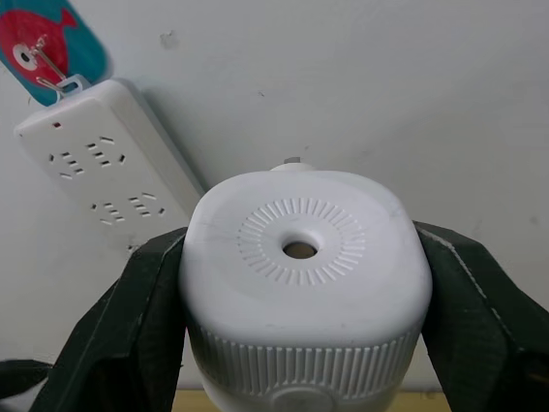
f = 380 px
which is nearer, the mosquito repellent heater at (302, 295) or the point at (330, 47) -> the mosquito repellent heater at (302, 295)
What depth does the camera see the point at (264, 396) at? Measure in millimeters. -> about 77 millimetres
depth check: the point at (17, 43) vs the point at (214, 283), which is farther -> the point at (17, 43)
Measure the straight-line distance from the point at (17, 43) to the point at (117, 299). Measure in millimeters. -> about 232 millimetres
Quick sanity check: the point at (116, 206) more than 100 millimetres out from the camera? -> yes
